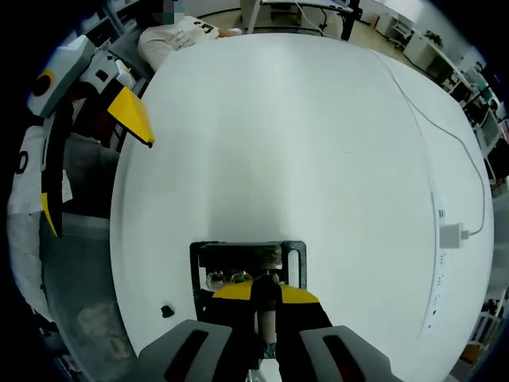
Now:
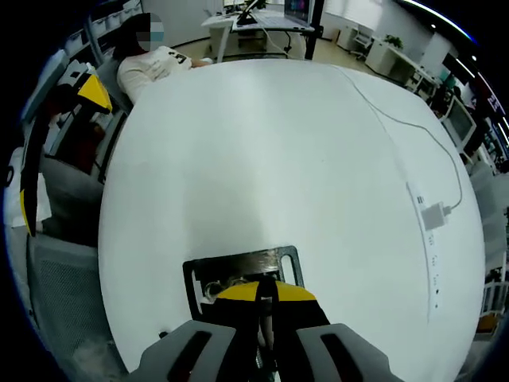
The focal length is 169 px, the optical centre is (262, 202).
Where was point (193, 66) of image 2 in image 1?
[221, 36]
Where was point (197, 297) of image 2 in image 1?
[201, 280]
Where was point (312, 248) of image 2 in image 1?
[323, 247]
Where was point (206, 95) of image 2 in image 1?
[233, 66]
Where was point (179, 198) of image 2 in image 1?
[194, 175]
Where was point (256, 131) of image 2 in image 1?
[283, 111]
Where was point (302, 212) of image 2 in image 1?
[320, 208]
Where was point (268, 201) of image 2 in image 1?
[286, 190]
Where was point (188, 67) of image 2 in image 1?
[215, 37]
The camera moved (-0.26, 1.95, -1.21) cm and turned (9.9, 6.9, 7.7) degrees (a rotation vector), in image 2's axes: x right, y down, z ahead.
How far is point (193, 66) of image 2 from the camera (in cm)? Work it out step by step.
In image 1: (221, 36)
Lens distortion: too large to triangulate
Estimated depth: about 59.4 cm
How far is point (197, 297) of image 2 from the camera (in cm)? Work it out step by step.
In image 1: (201, 280)
Lens distortion: too large to triangulate
Estimated depth: about 16.7 cm
